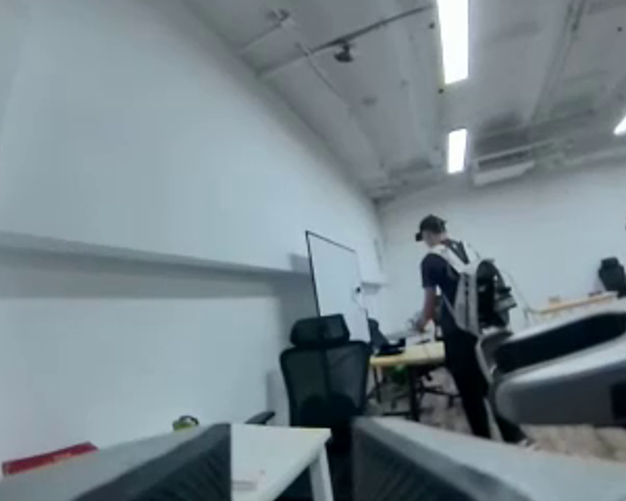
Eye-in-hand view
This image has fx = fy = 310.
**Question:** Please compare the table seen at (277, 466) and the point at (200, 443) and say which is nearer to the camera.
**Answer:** point at (200, 443)

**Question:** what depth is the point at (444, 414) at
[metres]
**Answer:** 2.51

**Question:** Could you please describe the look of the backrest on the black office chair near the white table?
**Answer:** The backrest has a dark mesh texture.

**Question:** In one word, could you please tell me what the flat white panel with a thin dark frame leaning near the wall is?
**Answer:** Whiteboard

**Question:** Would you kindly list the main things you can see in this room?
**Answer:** I can see a person carrying a backpack, a black office chair, a whiteboard, tables and ceiling lights.

